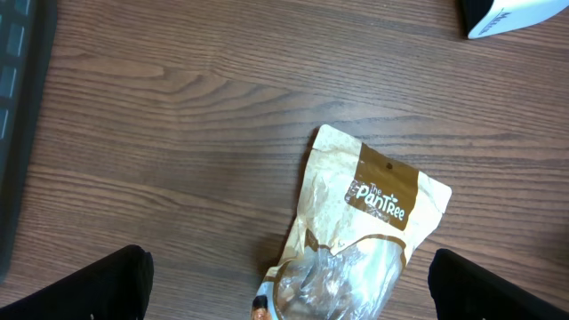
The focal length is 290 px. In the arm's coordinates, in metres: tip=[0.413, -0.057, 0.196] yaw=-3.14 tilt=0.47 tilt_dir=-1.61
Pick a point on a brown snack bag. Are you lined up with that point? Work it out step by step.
Brown snack bag: at (372, 203)
Going straight down, the gripper lands at: (280, 196)
Gap right in the image ≈ 0.082 m
Gap up in the image ≈ -0.001 m
Image right, in the arm's axes = (cos(yaw), sin(yaw)) = (cos(-3.14), sin(-3.14)) = (-1.000, -0.002)
Image up, in the arm's axes = (-sin(yaw), cos(yaw)) = (0.002, -1.000)
Move = gap right * image right + gap up * image up = 0.082 * (-1.000, -0.002) + (-0.001) * (0.002, -1.000) = (-0.082, 0.001) m
Target = tip + move = (0.413, -0.057) + (-0.082, 0.001) = (0.331, -0.056) m
Distance to move = sqrt((-0.082)^2 + 0.001^2) = 0.082 m
Lined up (within 0.02 m)? 0.082 >= 0.02, so no
